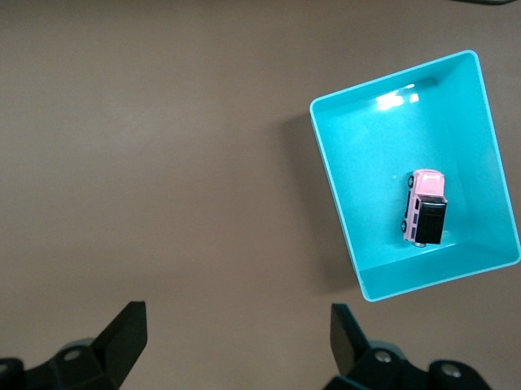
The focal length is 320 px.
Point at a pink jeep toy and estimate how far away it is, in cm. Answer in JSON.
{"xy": [422, 227], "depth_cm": 51.5}
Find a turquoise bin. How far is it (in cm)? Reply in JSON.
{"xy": [420, 117], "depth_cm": 54.1}
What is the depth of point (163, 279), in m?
0.605
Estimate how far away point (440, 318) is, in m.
0.583
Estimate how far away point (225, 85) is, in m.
0.555
